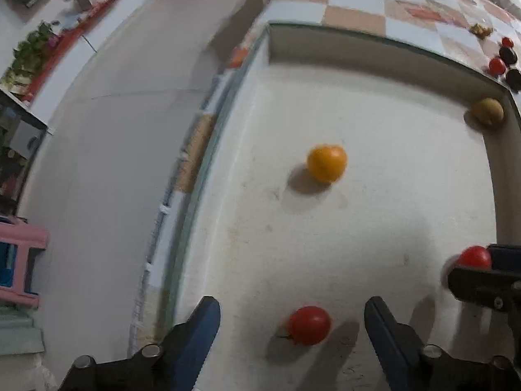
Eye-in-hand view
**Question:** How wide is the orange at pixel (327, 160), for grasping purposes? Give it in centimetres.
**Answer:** 2.2 cm

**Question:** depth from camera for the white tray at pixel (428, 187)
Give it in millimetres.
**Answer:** That's 146 mm.

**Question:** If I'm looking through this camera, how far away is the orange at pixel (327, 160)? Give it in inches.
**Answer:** Approximately 5.1 in.

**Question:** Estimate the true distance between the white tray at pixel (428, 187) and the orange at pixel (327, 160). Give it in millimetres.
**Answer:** Close to 72 mm.

